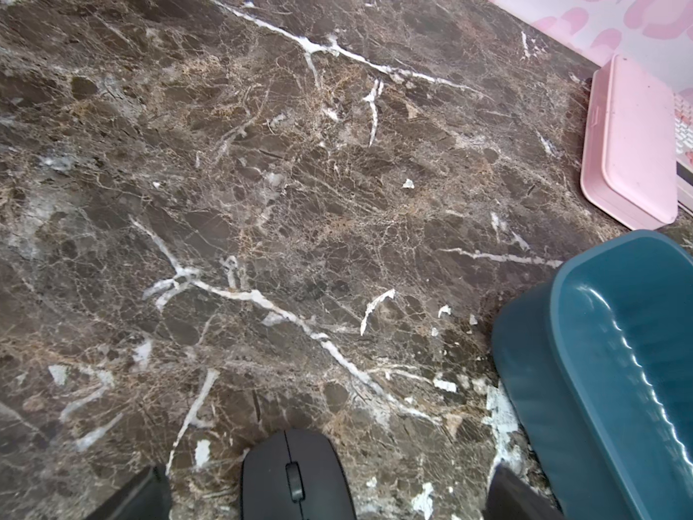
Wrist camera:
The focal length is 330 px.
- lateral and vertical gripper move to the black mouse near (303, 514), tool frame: Left 1.0 centimetres; down 7.3 centimetres.
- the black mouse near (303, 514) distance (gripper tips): 8.3 centimetres.
